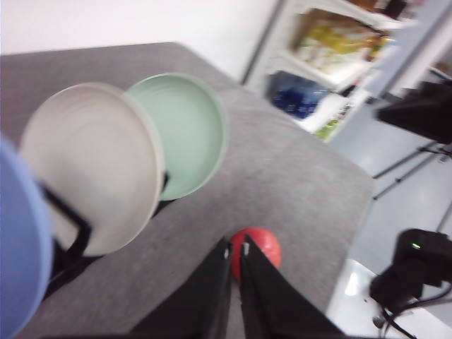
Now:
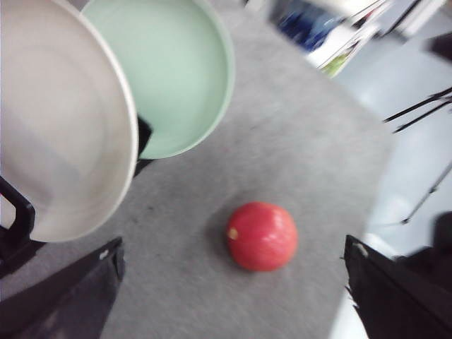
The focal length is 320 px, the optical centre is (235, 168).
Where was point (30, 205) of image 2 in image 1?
[88, 226]
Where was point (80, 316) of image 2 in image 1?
on the gripper
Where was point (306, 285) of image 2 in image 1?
hidden
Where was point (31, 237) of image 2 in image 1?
[84, 254]
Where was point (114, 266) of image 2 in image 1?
on the gripper
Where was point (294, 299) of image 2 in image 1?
hidden
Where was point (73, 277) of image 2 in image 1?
on the gripper
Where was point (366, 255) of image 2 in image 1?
on the gripper
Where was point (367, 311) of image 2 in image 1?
on the gripper
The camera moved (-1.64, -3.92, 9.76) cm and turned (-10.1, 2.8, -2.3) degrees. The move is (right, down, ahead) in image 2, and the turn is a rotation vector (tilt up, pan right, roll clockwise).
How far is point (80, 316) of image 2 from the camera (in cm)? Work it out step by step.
Match in image 1: it moves with the camera, so can't triangulate
Depth: about 9.2 cm
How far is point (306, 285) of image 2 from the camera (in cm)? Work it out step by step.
Match in image 1: hidden, so can't triangulate
Depth: about 43.6 cm
